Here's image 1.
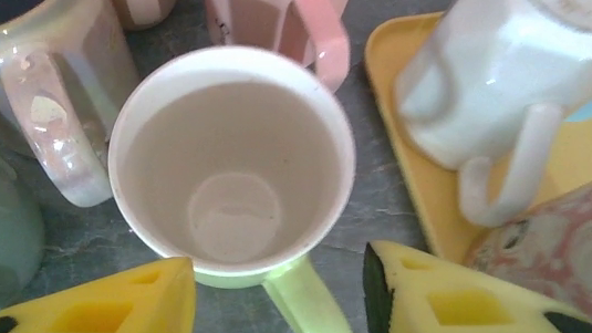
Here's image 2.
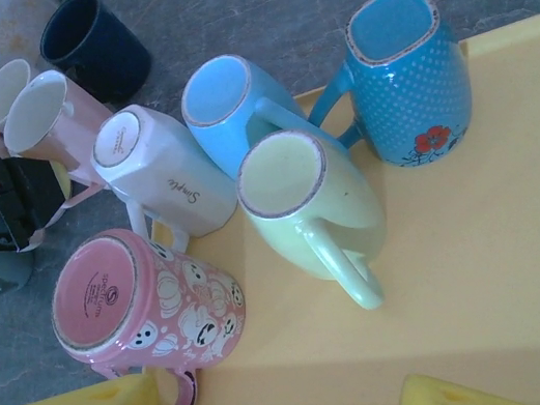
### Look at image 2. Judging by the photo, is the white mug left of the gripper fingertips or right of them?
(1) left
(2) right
1

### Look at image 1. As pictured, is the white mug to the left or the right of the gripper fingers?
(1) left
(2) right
2

